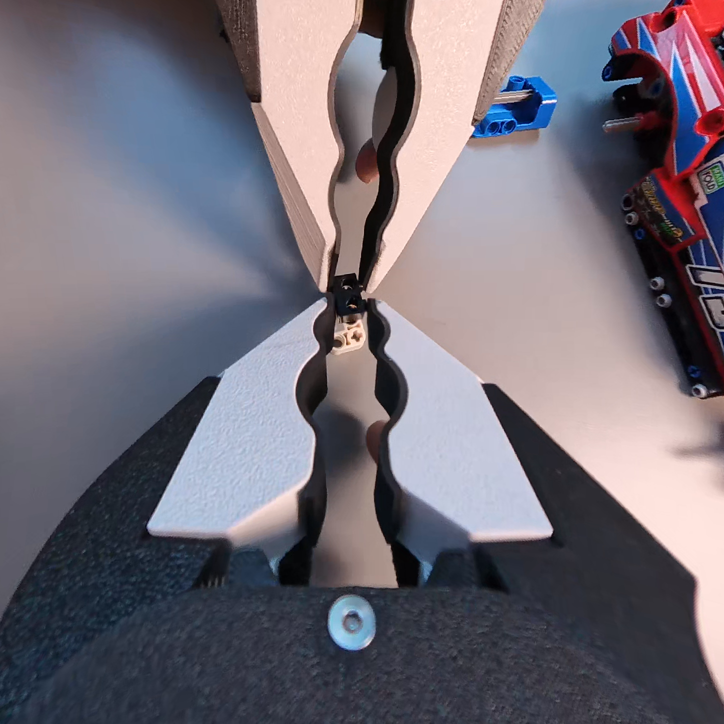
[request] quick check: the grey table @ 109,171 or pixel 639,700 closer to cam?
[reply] pixel 639,700
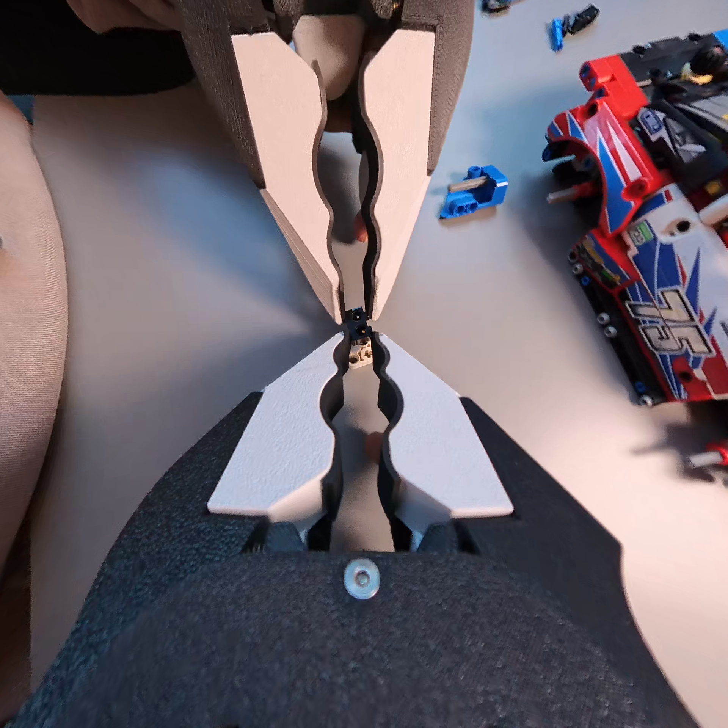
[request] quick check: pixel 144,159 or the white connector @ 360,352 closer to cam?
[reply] white connector @ 360,352
